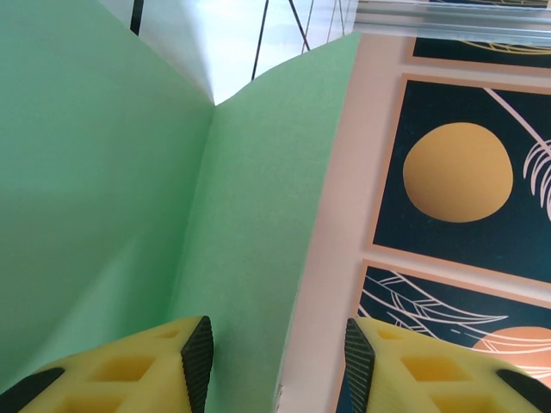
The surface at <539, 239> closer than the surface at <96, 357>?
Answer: No.
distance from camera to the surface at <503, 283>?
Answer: 58.3 cm.
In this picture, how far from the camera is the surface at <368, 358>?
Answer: 7.4 cm.
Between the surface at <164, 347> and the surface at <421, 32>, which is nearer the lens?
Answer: The surface at <164, 347>.
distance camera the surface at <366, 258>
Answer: 62.9 cm.
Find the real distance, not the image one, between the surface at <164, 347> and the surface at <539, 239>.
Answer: 68.9 cm.
